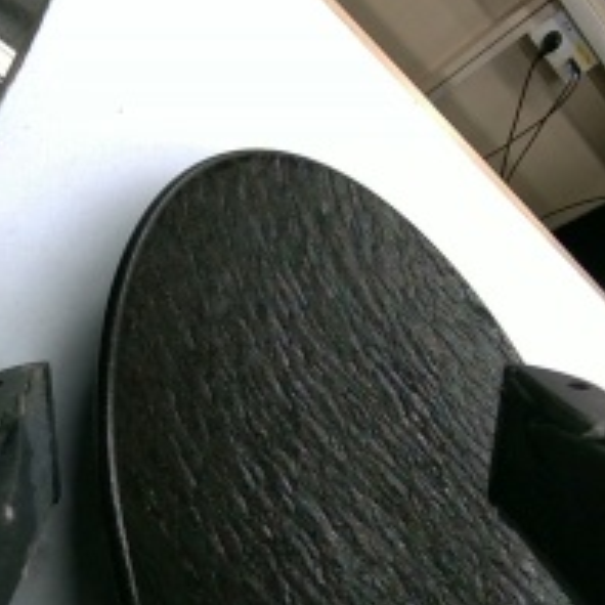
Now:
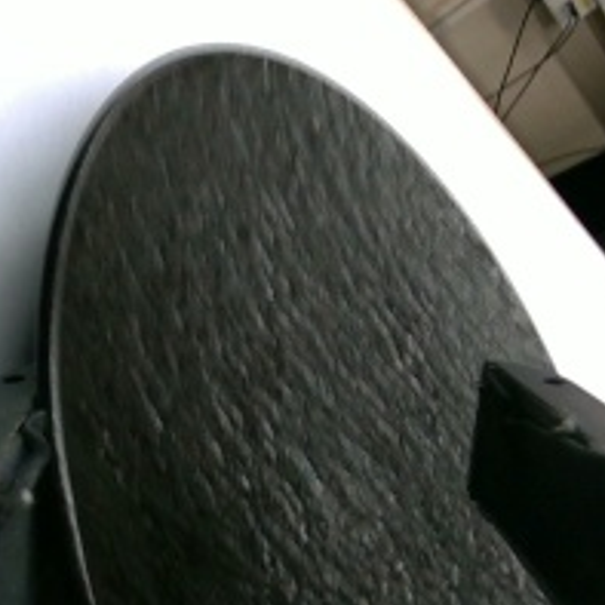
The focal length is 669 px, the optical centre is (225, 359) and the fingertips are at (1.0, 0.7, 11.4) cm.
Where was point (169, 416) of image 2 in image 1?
[201, 475]
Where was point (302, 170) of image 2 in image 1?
[312, 251]
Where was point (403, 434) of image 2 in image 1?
[411, 486]
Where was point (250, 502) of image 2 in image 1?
[272, 548]
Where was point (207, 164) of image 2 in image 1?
[229, 254]
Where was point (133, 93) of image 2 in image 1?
[167, 202]
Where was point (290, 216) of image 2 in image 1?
[302, 293]
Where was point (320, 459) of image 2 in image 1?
[334, 510]
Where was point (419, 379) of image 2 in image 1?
[425, 435]
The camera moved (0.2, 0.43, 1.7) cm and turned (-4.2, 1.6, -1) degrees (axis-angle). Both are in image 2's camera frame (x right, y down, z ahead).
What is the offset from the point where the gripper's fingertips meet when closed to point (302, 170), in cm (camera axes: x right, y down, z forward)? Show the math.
Same point in image 1: (312, 251)
Lens distortion: small
With the camera's turn undone = (312, 251) rotated by (4.2, -1.6, 1) degrees = (297, 202)
Disparity in y = 202 - 170 = 32 px
Pixels from centre = 202 - 359 = -157 px
Depth = (focal length * move down - pixels from centre * move ahead) / disparity = (669 * 0.43 - (-157) * 1.7) / 32 = (287.67 - (-266.9)) / 32 = 554.57 / 32 = 17.3 cm
Right of the camera = (x - centre x) * depth / focal length = (302 - 225) * 17.3 / 669 = 2.0 cm
Down from the camera = (y - centre y) * depth / focal length = (170 - 359) * 17.3 / 669 = -4.9 cm
Offset = (right, down, depth) - fingertips = (2.0, -4.9, 17.3) - (1.0, 0.7, 11.4) = (1.0, -5.6, 5.9) cm
Between the fingers? no
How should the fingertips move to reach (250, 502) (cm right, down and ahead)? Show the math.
Same point in image 1: (272, 548)
Lens distortion: small
With the camera's turn undone = (272, 548) rotated by (4.2, -1.6, 1) degrees = (250, 496)
Disparity in y = 496 - 502 = -6 px, too small to triangulate
Depth ~ 10.6 cm
Right of the camera = (x - centre x) * depth / focal length = (250 - 225) * 10.6 / 669 = 0.4 cm
Down from the camera = (y - centre y) * depth / focal length = (502 - 359) * 10.6 / 669 = 2.3 cm
Offset = (right, down, depth) - fingertips = (0.4, 2.3, 10.6) - (1.0, 0.7, 11.4) = (-0.6, 1.6, -0.8) cm
Between the fingers? maybe
